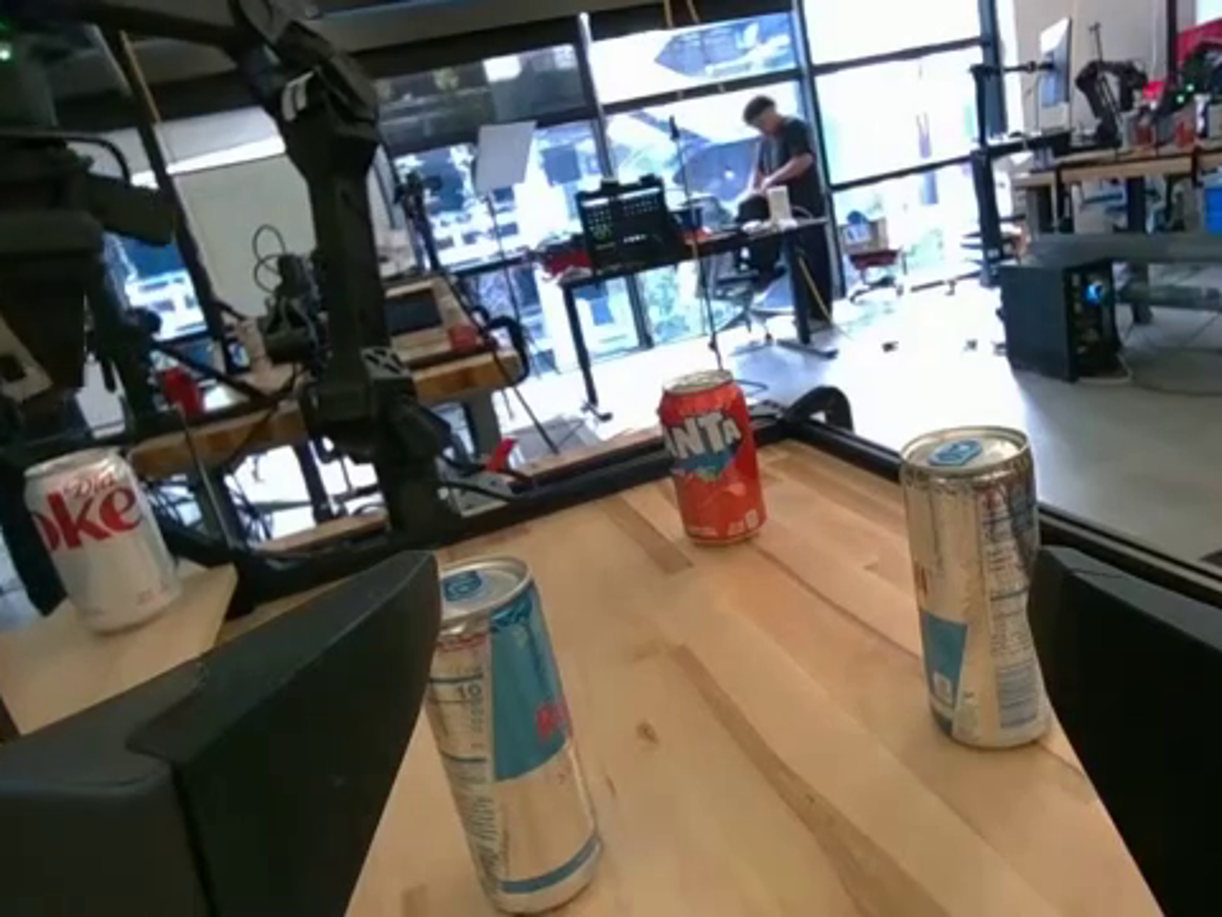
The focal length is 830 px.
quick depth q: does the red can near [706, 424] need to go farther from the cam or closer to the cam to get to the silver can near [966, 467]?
closer
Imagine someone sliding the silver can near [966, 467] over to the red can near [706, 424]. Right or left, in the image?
left
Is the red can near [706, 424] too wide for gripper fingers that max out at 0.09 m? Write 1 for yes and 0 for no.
0
